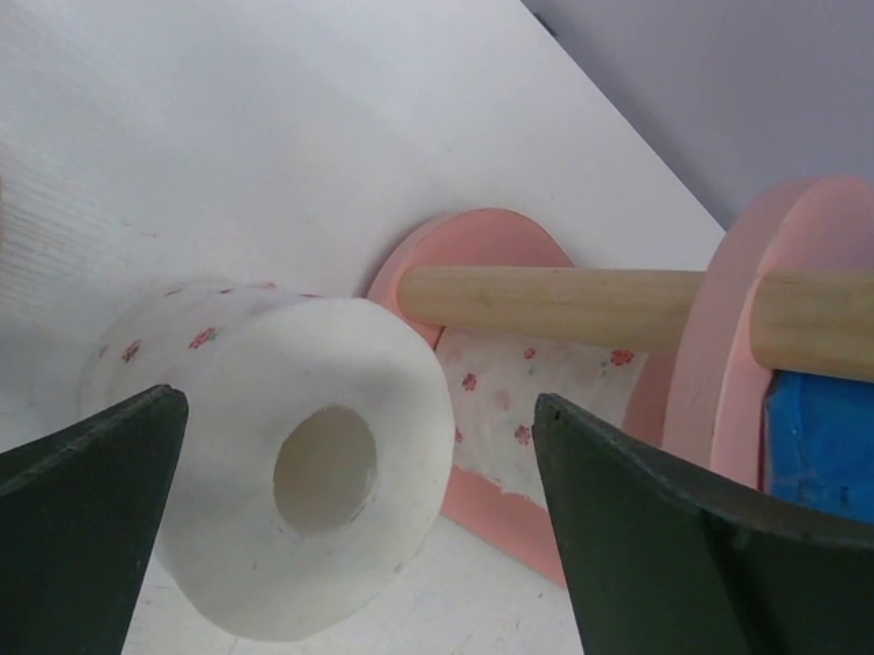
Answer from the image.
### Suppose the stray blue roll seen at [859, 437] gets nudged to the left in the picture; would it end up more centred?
Yes.

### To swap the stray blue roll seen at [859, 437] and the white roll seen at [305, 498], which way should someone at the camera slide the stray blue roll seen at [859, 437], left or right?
Left.

